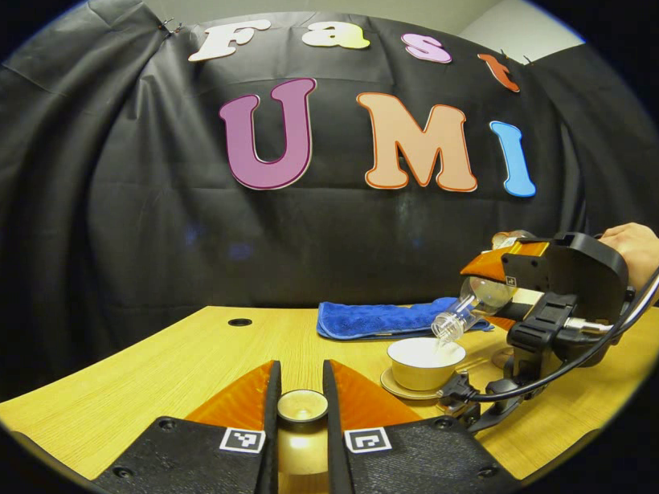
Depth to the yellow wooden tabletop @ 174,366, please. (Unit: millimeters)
266 mm.
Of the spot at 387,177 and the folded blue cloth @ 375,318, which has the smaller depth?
The folded blue cloth @ 375,318.
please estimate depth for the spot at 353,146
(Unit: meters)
0.592 m.
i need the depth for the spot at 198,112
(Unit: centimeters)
57.5 cm.
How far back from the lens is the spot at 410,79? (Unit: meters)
0.600 m.
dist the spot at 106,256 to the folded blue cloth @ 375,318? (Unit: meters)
0.638 m.
